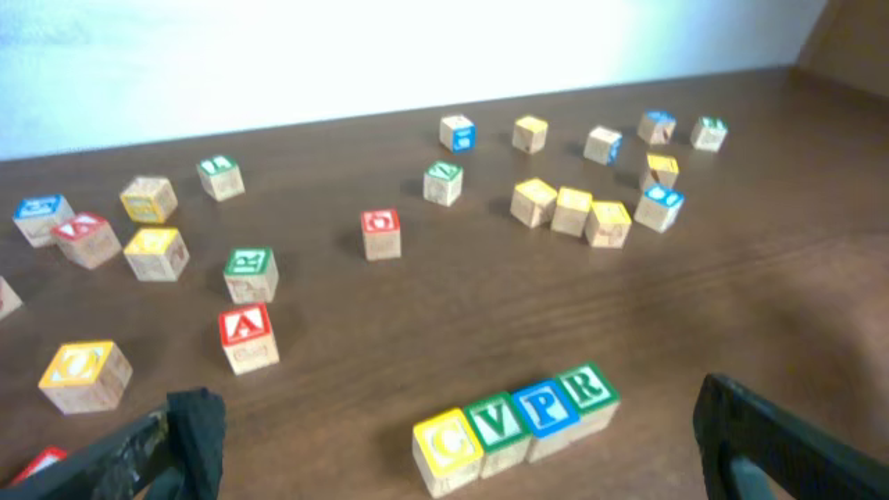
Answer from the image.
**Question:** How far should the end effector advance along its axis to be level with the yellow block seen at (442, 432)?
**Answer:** Approximately 107 millimetres

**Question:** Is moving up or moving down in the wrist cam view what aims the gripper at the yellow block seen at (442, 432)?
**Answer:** Down

